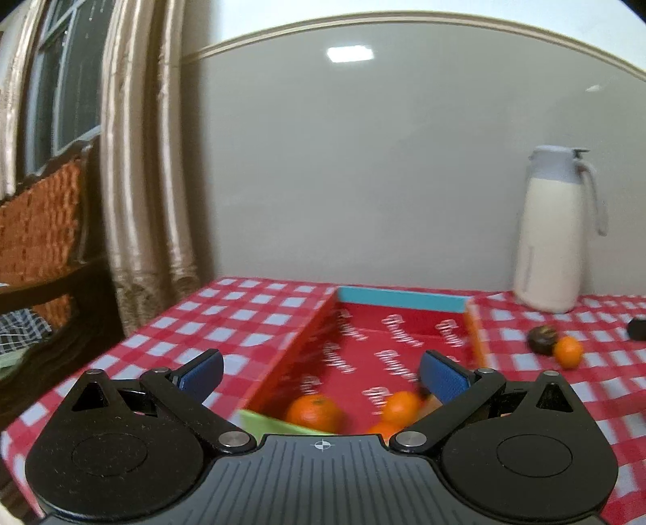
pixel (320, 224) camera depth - 59.0 centimetres.
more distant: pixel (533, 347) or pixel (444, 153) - Pixel (444, 153).
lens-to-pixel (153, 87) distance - 49.1 centimetres.
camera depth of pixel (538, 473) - 4.0 centimetres.
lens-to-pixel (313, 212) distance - 58.6 centimetres.
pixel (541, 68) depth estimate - 36.4 centimetres.
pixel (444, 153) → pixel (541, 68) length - 30.8 centimetres.
